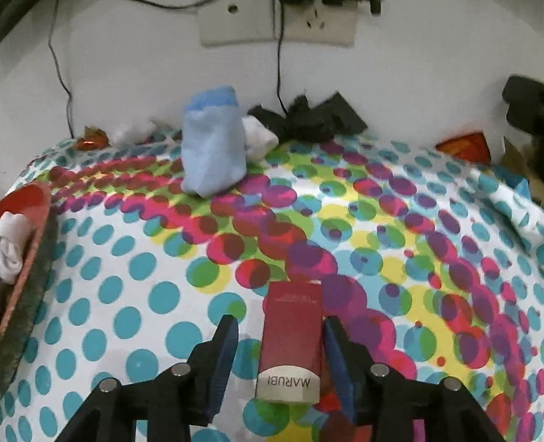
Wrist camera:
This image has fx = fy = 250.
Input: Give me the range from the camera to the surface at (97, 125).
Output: 32.8 cm.
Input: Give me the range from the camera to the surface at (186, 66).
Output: 26.0 cm.
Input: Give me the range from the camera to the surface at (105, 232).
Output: 20.0 cm.
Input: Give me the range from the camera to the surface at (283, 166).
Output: 24.8 cm.
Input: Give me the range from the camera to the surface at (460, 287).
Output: 14.6 cm.
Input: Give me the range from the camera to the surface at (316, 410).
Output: 10.3 cm.
